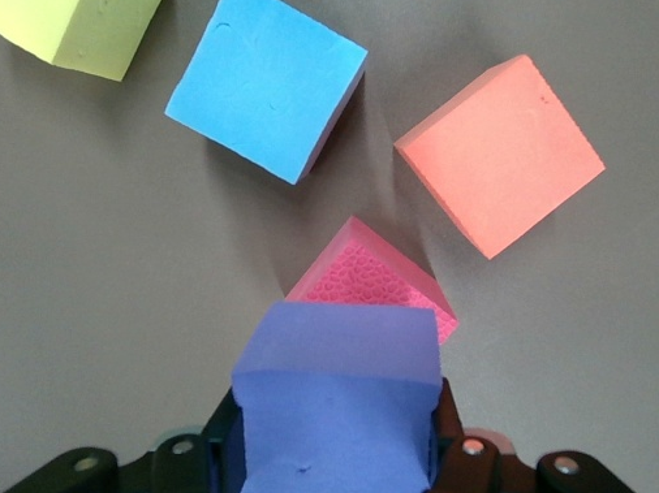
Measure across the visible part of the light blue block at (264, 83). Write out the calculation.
True span ≈ 6.0 cm
Edges: (228, 148), (303, 14)
Span in pixels = √((303 - 228)² + (148 - 14)²) = 154 px
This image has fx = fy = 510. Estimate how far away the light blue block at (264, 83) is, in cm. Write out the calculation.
Distance from the camera = focal length × true span / span in pixels = 510 × 6.0 / 154 = 19.9 cm
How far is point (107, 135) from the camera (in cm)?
25.7
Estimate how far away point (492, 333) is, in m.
0.284
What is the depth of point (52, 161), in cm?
25.9
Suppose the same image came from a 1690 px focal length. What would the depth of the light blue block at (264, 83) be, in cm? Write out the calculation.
Distance from the camera = focal length × true span / span in pixels = 1690 × 6.0 / 154 = 65.8 cm
